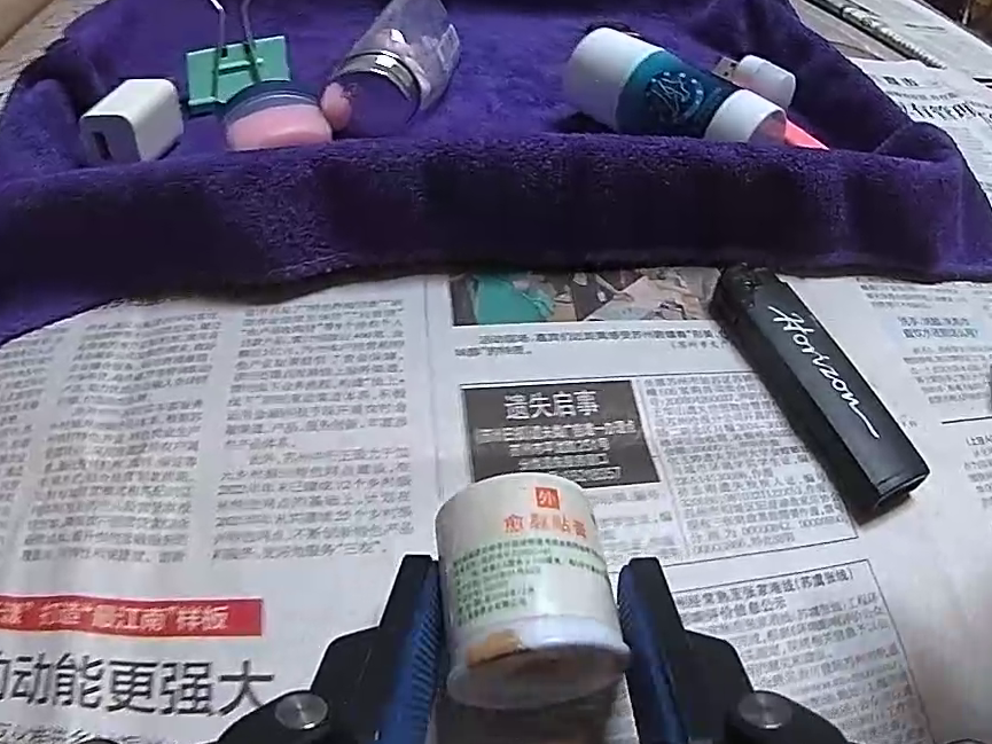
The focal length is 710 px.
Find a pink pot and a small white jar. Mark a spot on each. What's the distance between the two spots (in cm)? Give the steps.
Pink pot: at (274, 125), depth ≈ 20.4 cm
Small white jar: at (530, 595), depth ≈ 10.3 cm
Gap across the image ≈ 14.3 cm
Depth gap = 20.4 - 10.3 = 10.1 cm
Straight-line distance = √(gap across the image² + depth gap²) = √(14.3² + 10.1²) = 17.5 cm
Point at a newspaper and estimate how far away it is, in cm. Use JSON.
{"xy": [106, 429], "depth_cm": 15.0}
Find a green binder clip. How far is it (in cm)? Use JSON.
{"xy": [237, 62], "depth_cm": 24.1}
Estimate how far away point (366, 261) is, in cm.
18.6
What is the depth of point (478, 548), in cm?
11.0
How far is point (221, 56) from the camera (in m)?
0.239
